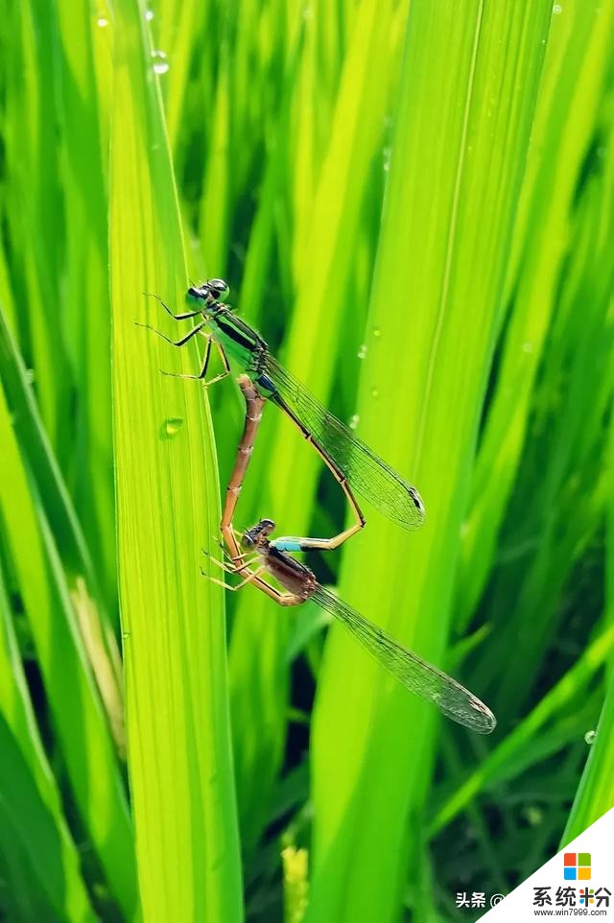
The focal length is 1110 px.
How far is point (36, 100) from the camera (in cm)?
7.8
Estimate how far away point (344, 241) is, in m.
0.076
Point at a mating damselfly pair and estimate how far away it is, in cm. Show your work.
Location: (347, 475)
Edges: (194, 287), (482, 732)
Span in pixels = √((482 - 194)² + (732 - 287)²) = 530 px
Actual span ≈ 3.5 cm
Depth = focal length × actual span / span in pixels = 1110 × 3.5 / 530 = 7.3 cm
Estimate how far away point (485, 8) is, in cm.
5.9
